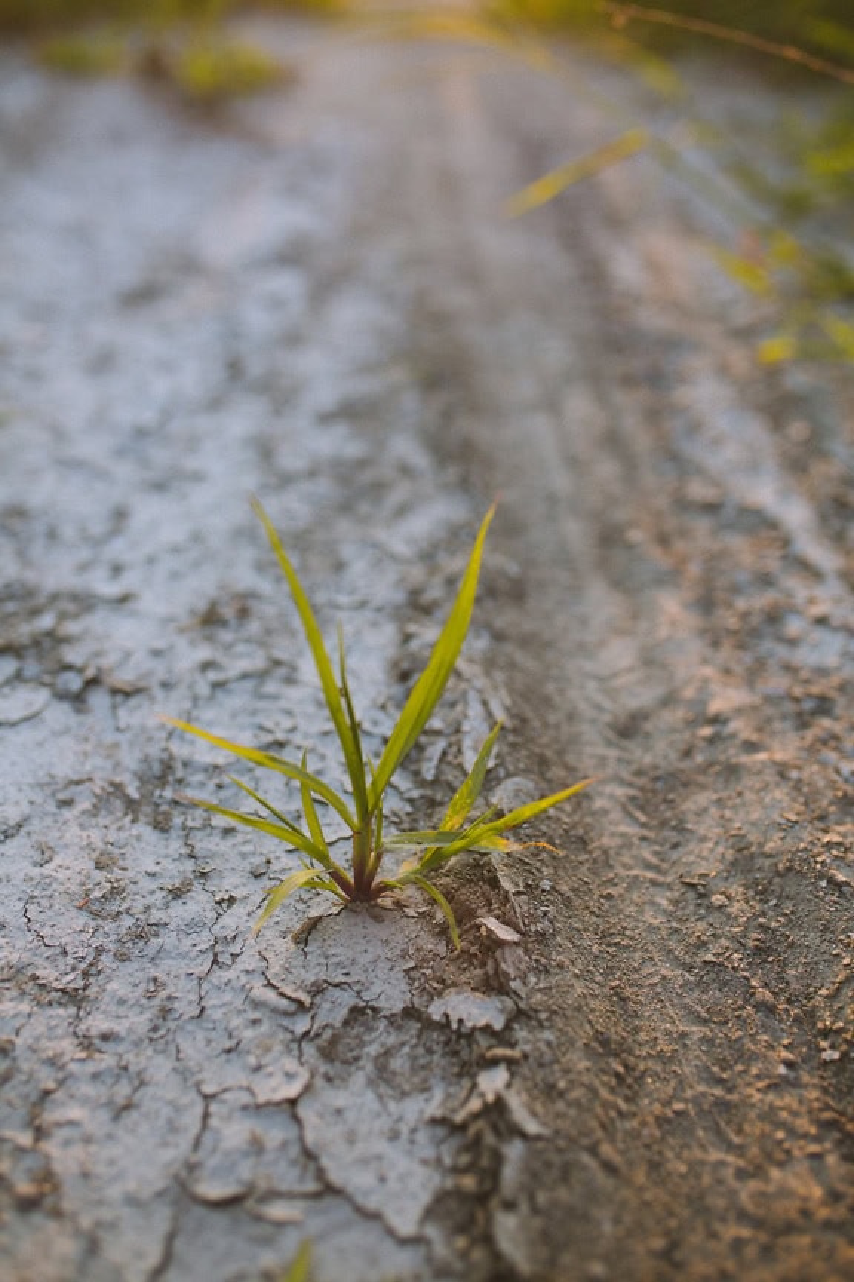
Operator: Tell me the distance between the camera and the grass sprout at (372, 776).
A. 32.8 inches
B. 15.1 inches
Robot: B
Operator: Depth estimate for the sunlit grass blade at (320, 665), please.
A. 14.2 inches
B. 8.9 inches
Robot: A
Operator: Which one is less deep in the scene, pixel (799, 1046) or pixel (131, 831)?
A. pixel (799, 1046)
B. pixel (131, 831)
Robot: A
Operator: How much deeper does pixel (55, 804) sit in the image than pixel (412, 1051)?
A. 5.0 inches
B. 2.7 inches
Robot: B
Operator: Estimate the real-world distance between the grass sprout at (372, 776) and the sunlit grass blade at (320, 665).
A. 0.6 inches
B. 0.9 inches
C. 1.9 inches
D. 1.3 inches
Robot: C
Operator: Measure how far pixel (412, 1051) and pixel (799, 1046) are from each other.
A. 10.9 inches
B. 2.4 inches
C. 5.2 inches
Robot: C
